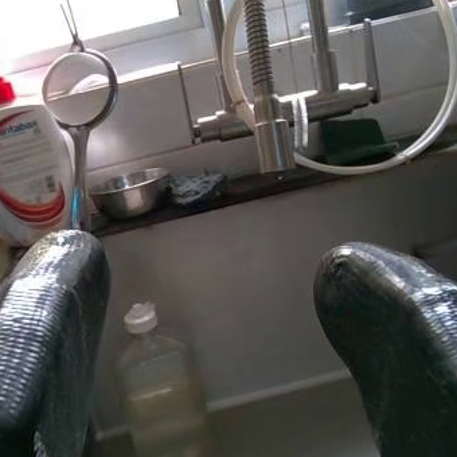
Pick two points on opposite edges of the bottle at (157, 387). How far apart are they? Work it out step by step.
Physical span ~ 7.4 cm
Endpoints: (124, 395), (198, 379)
Apparent span = sqrt((198 - 124)**2 + (395 - 379)**2) = 76 px
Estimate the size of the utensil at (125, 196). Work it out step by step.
Physical span ~ 7.4 cm
Endpoints: (97, 206), (168, 183)
Apparent span = sqrt((168 - 97)**2 + (206 - 183)**2) = 75 px
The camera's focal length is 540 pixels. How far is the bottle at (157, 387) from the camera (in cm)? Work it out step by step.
Depth = focal length * physical span / apparent span = 540 * 7.4 / 76 = 52.6 cm
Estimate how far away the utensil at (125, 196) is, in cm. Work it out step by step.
Depth = focal length * physical span / apparent span = 540 * 7.4 / 75 = 53.3 cm
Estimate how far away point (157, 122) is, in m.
0.553
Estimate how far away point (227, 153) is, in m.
0.552
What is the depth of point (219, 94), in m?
0.527
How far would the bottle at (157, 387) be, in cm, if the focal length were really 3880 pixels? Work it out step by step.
Depth = focal length * physical span / apparent span = 3880 * 7.4 / 76 = 377.8 cm
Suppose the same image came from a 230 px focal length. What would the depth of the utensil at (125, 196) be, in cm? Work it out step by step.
Depth = focal length * physical span / apparent span = 230 * 7.4 / 75 = 22.7 cm
